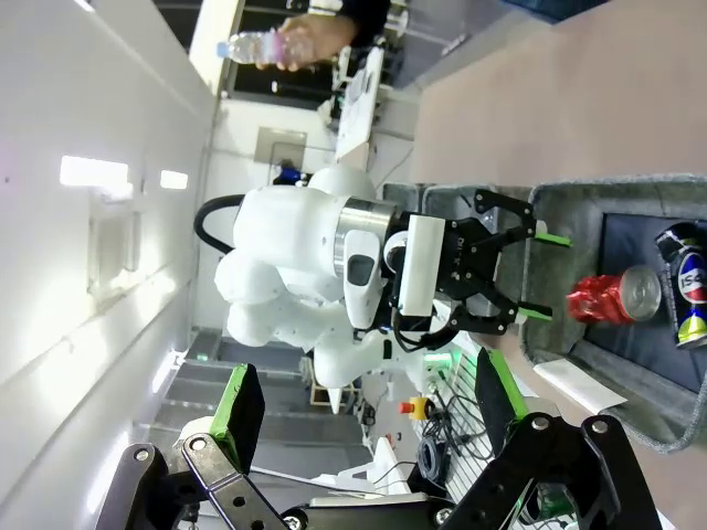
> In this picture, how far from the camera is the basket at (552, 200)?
about 17.3 in
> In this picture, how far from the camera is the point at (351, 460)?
about 167.0 in
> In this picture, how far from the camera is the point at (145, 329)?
about 151.9 in
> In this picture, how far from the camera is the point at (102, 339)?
about 108.3 in
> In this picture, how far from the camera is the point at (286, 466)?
about 154.7 in
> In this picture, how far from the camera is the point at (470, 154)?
about 31.9 in
